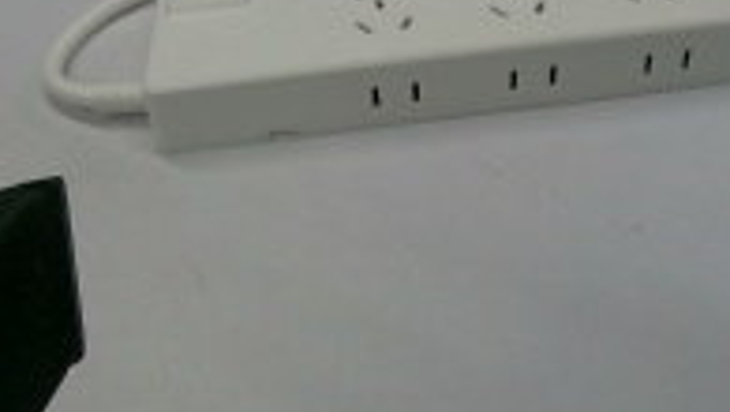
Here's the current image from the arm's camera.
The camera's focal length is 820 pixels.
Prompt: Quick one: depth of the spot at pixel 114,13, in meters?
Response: About 0.319 m.

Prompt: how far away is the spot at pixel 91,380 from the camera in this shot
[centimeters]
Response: That's 19.6 cm.

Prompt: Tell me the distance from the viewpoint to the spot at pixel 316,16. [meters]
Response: The camera is 0.264 m from the spot at pixel 316,16.

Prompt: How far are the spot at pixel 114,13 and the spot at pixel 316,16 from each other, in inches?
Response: Somewhere around 4.0 in.

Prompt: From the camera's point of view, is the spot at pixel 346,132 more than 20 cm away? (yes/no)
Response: yes

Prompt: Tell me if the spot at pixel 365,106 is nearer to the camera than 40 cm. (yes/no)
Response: yes

